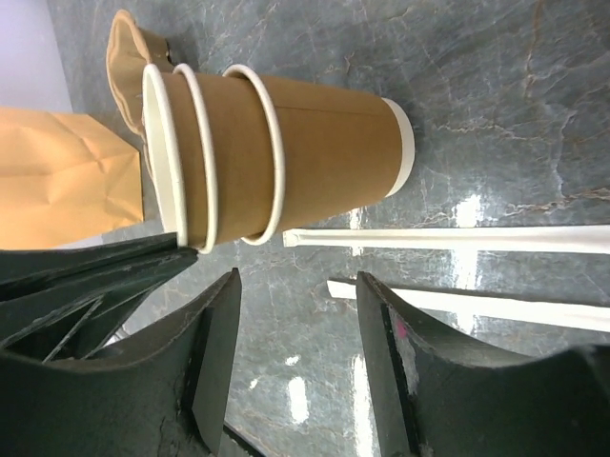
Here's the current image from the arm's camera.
### Between the spot at pixel [72, 89] and the spot at pixel [532, 109], which is nearer the lens?
spot at pixel [532, 109]

### From where this photo was taken, how far away is the spot at pixel [452, 196] (centimetres)? Digits only.
21.4

### What's the straight distance from the spot at pixel [452, 196] over to the spot at pixel [532, 109] (centimetres)? Digits only.
5.9

### Between the spot at pixel [410, 369] and the bag near [57, 182], which is nearer the lens?
spot at pixel [410, 369]

### What's the z-distance of the spot at pixel [29, 133] from the camera (centimetres)? Digits only.
47.2

### Please determine how far apart the bag near [57, 182] and the spot at pixel [410, 369] are. (in centimetres) Digits only.
50.0

### Which is at less depth: the spot at pixel [271, 188] or the spot at pixel [277, 42]?
spot at pixel [271, 188]

